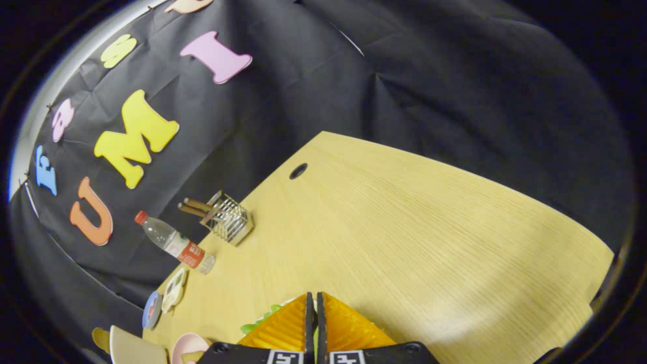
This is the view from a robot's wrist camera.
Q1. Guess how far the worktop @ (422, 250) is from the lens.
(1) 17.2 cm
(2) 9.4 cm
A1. 1

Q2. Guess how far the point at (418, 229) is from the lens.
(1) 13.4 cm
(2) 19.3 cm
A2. 2

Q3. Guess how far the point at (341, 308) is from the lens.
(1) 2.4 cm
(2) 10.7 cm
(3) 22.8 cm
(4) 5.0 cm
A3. 2

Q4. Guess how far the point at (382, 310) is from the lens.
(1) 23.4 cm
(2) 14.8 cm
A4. 2

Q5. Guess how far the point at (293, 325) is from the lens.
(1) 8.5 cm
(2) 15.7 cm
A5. 1

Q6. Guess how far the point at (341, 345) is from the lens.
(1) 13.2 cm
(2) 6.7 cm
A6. 2

